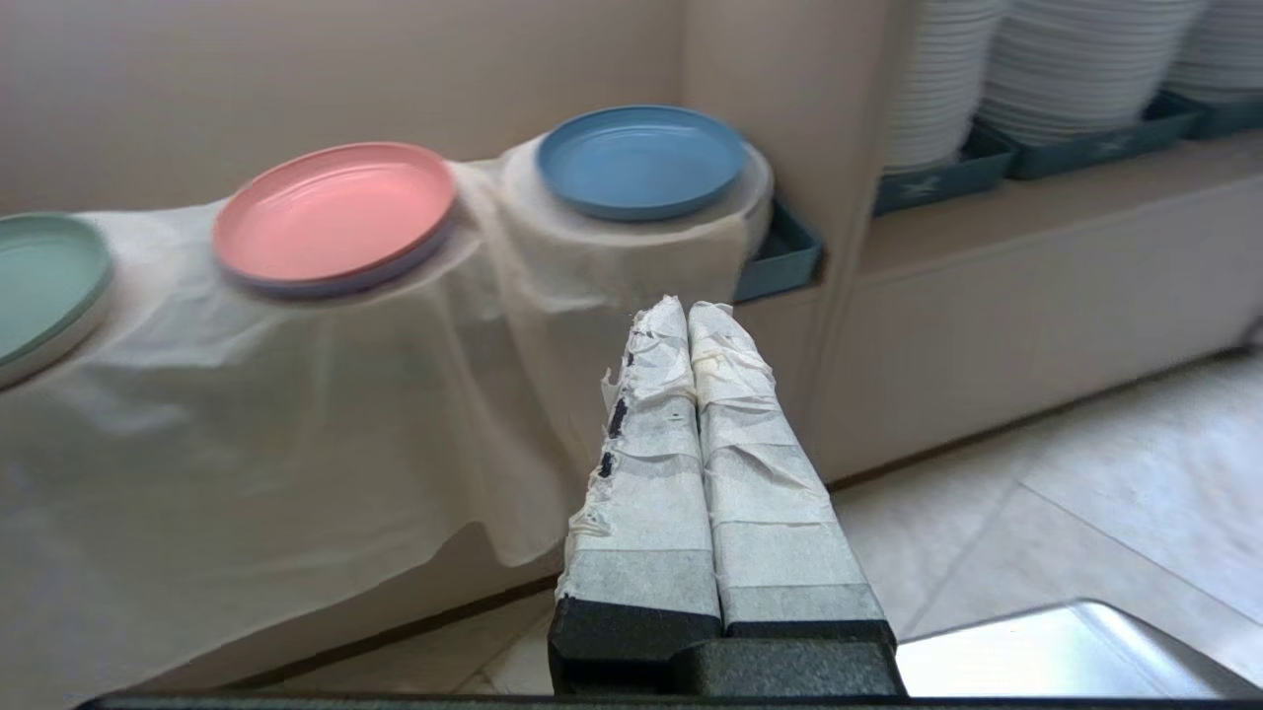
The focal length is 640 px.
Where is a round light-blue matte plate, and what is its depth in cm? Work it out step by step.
Position in the image: (637, 164)
Endpoints: (537, 163), (744, 163)
Size in the image = 744 - 537 = 207 px
True size ≈ 19.6 cm
Depth = focal length · true size / size in the image = 640 · 19.6 / 207 = 60.6 cm
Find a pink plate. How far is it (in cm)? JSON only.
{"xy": [343, 208], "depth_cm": 55.9}
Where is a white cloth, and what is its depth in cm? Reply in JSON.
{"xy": [260, 447], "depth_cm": 47.3}
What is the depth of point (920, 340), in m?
0.725
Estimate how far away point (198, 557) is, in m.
0.480
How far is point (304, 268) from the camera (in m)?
0.497
